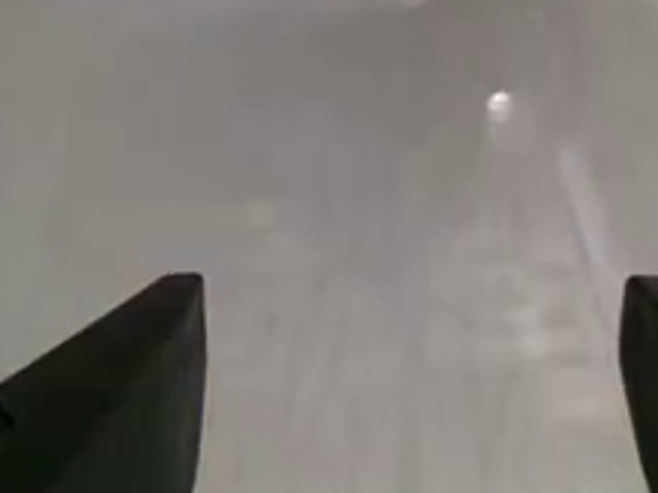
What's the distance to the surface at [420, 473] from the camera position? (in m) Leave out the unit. 0.223
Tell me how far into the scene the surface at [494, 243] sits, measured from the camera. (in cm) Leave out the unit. 26.4
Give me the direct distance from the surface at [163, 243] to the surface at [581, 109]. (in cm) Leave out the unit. 13.2
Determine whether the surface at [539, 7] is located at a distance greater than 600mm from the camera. no
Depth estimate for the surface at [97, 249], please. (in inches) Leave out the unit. 10.8
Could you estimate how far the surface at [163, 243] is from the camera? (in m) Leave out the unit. 0.273
